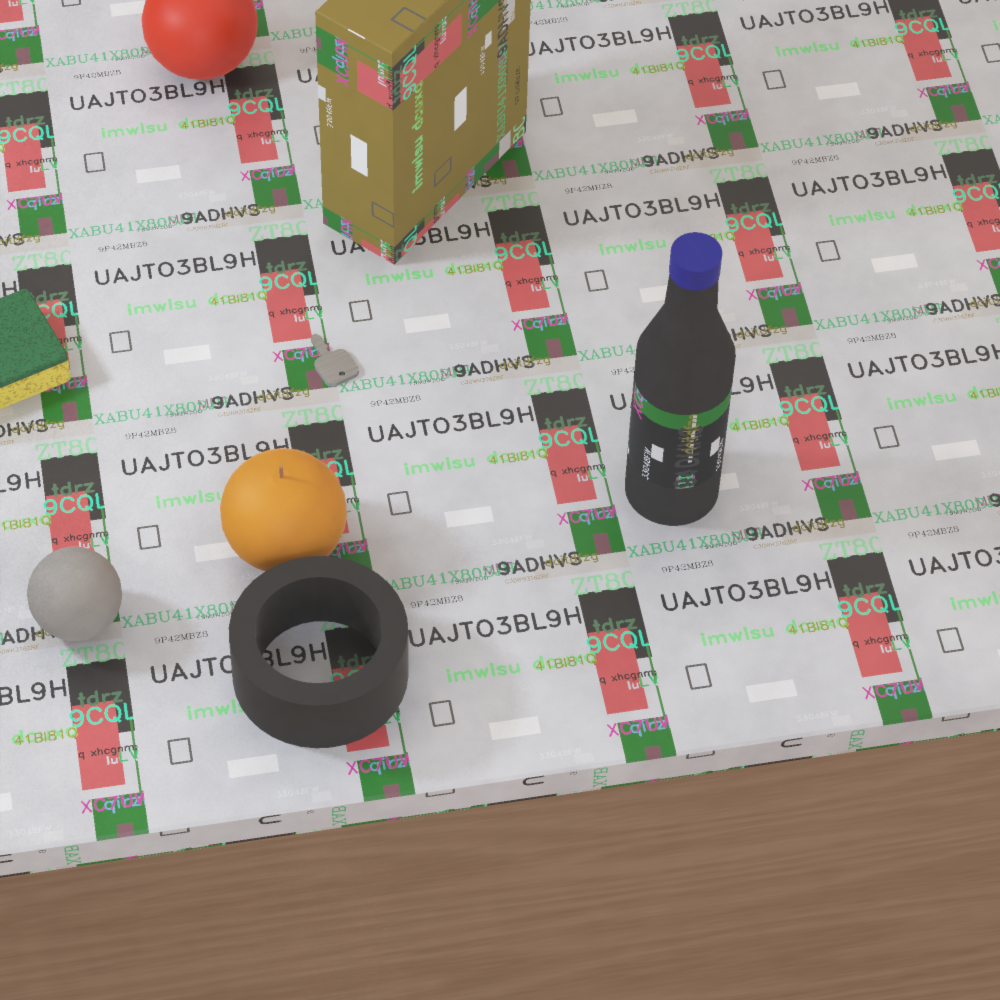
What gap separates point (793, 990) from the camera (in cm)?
280.5

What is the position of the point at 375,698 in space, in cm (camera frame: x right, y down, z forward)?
(-7.4, 11.8, 192.4)

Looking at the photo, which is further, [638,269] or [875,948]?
[875,948]

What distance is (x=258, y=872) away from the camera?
286.3 centimetres

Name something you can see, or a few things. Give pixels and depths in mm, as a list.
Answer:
- key (333, 363): 2113 mm
- ball (74, 593): 1944 mm

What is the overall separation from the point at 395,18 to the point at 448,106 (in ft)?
0.35

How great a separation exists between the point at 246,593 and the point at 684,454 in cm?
28.0

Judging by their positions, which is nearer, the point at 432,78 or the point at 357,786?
the point at 357,786

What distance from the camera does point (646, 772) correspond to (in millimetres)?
1958

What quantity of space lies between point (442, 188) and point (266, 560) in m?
0.33

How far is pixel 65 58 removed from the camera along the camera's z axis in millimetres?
2271

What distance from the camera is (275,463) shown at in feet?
6.50

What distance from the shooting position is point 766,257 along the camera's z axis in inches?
85.71

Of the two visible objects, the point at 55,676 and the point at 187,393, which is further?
the point at 187,393

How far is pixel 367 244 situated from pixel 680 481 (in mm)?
303

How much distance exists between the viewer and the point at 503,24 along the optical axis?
2118 mm

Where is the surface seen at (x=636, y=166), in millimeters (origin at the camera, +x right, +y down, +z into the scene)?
(93, -228, 2223)

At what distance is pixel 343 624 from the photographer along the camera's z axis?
1997 mm
